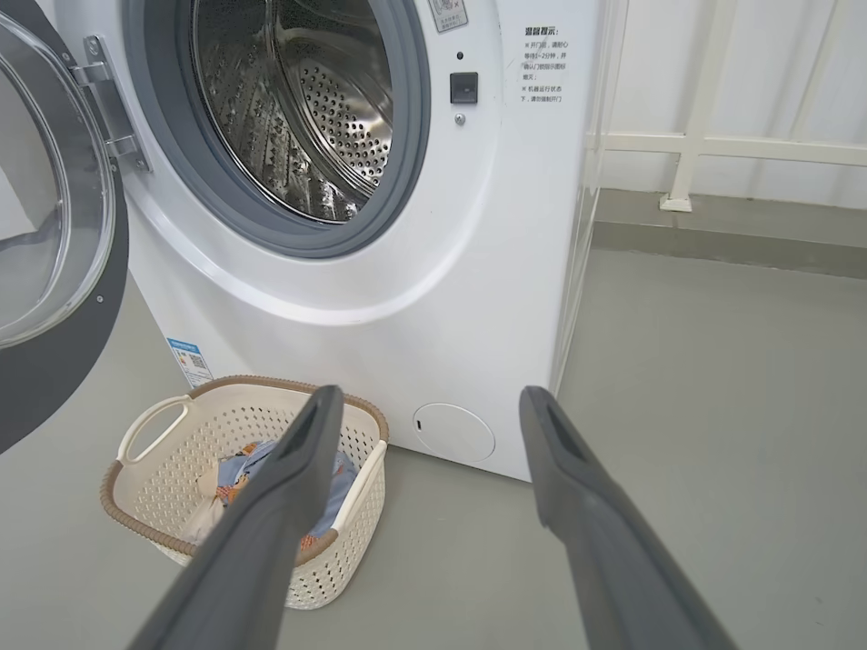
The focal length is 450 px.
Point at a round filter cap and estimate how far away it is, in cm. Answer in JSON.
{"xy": [453, 431], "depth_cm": 54.8}
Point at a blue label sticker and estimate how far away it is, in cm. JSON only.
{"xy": [191, 359], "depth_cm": 69.4}
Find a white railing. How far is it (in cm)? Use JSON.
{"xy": [789, 151], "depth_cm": 89.5}
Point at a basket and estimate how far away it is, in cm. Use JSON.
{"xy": [144, 492], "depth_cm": 50.3}
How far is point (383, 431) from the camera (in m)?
0.48
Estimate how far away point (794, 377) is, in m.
0.67
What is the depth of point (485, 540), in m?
0.51
